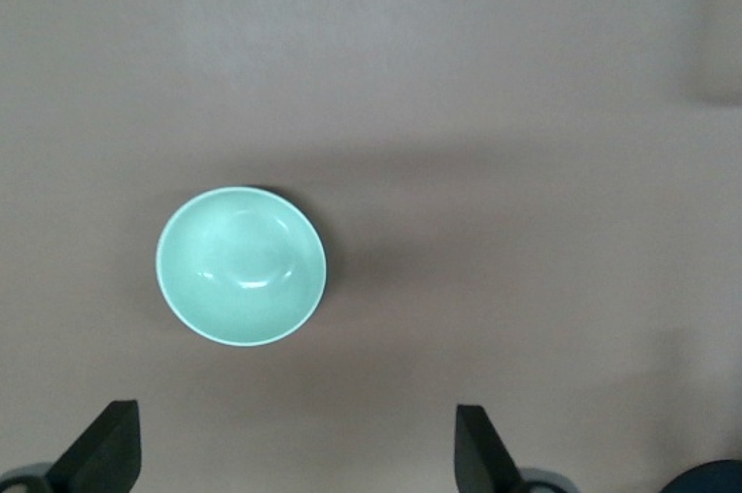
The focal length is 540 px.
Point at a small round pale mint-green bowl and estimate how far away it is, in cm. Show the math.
Location: (243, 266)
Edges: (156, 267), (326, 267)
Size in the image = 326 - 156 = 170 px
Actual size ~ 13.9 cm
Depth = focal length * actual size / size in the image = 540 * 13.9 / 170 = 44.2 cm
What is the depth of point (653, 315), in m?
0.50
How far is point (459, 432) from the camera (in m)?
0.14
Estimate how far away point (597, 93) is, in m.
0.44
